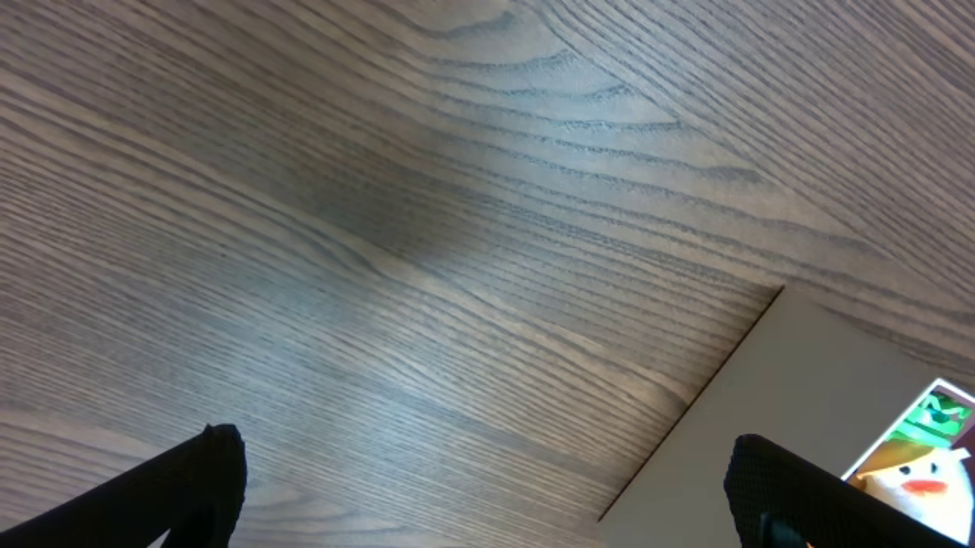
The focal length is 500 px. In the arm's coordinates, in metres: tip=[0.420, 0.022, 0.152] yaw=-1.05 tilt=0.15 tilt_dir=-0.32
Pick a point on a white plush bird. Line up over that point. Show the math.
White plush bird: at (922, 486)
Spot straight below the gripper: (451, 232)
Error right in the picture ≈ 0.259 m
Error up in the picture ≈ -0.141 m
Picture right, in the arm's axes = (cos(yaw), sin(yaw)) = (cos(-1.05), sin(-1.05)) = (0.498, -0.867)
Picture up, in the arm's axes = (-sin(yaw), cos(yaw)) = (0.867, 0.498)
Move = error right × picture right + error up × picture up = 0.259 × (0.498, -0.867) + (-0.141) × (0.867, 0.498) = (0.007, -0.295) m
New position = tip + move = (0.420, 0.022) + (0.007, -0.295) = (0.427, -0.273) m
Length of the move = √(0.007² + (-0.295)²) = 0.295 m
Lined up already (within 0.02 m)? 0.295 ≥ 0.02, so no
